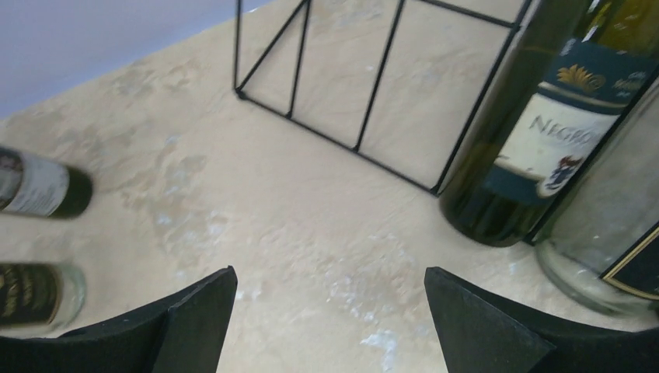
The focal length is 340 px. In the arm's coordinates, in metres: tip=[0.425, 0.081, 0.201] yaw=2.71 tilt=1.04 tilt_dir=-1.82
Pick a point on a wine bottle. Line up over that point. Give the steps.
Wine bottle: pixel (42, 287)
Going straight down, the gripper lands at: (387, 280)
Gap right in the picture ≈ -0.362 m
Gap up in the picture ≈ -0.006 m
Picture right, in the arm's axes = (cos(yaw), sin(yaw)) = (cos(2.71), sin(2.71)) = (-0.908, 0.418)
Picture up, in the arm's axes = (-sin(yaw), cos(yaw)) = (-0.418, -0.908)
Move = gap right × picture right + gap up × picture up = -0.362 × (-0.908, 0.418) + (-0.006) × (-0.418, -0.908) = (0.331, -0.146) m
Target = tip + move = (0.425, 0.081) + (0.331, -0.146) = (0.756, -0.065) m
Length of the move = √(0.331² + (-0.146)²) = 0.362 m
Lined up before moving (within 0.02 m)? 0.362 ≥ 0.02, so no
